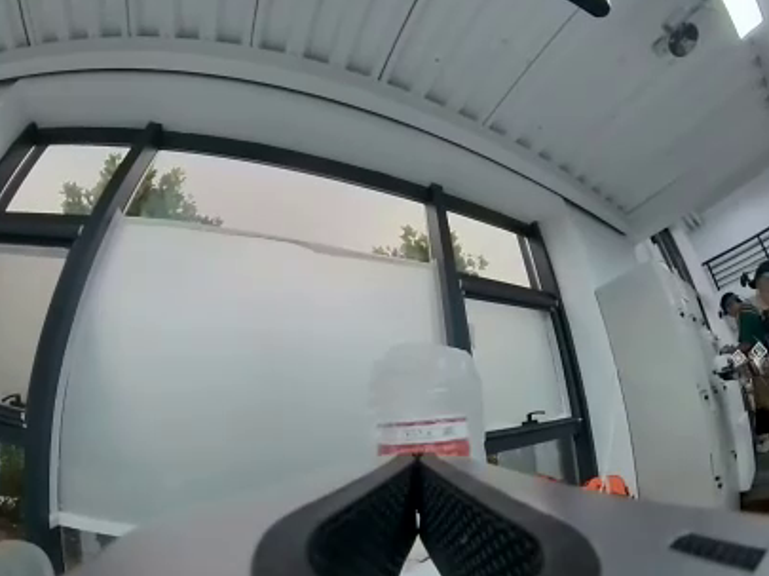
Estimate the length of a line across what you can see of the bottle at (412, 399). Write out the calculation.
Physical span: about 24.5 cm
Edges: (369, 399), (481, 401)
Span in the image = sqrt((481 - 369)^2 + (401 - 399)^2) = 112 px
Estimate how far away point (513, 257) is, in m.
2.012
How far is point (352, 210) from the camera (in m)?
1.504
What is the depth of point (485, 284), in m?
1.606
